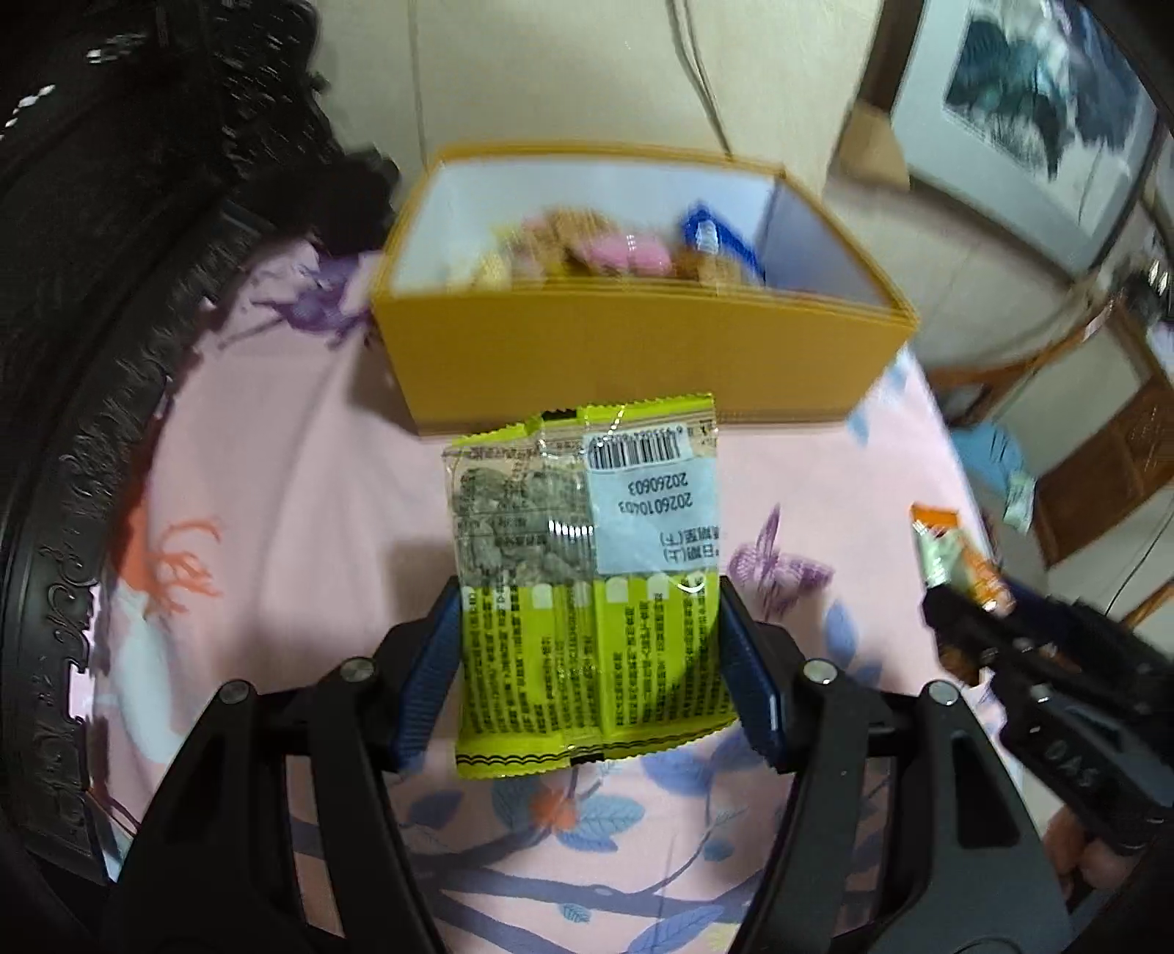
the green packet width across: 2.5in.
the yellow box vs the green packet closest: The green packet.
the yellow box at [797, 349]–the green packet at [585, 518] distance: 7.9in.
